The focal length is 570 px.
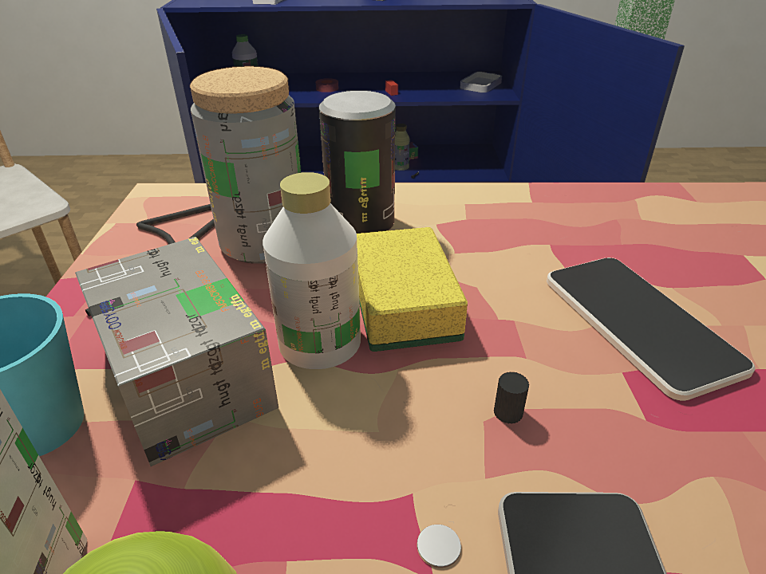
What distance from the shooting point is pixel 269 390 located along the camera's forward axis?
355 mm

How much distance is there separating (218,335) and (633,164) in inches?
42.99

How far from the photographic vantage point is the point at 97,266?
14.96 inches

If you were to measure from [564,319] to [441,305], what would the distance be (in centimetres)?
11.0

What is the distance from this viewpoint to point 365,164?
0.488 m

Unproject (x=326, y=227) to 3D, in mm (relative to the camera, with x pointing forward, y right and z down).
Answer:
(348, -35, -37)

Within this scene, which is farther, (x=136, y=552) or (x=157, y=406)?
(x=157, y=406)

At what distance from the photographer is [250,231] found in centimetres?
47.9

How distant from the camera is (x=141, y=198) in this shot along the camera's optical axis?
607 mm

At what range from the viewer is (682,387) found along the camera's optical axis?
1.215ft

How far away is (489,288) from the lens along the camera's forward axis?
1.553 feet

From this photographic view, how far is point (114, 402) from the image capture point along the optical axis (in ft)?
1.226

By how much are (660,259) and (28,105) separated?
3169 mm

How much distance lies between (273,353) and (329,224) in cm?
11.6

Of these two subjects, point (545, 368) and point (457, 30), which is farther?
point (457, 30)

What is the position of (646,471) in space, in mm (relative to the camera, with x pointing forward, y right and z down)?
(328, 153, 107)

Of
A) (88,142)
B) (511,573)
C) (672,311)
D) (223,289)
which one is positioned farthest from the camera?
(88,142)
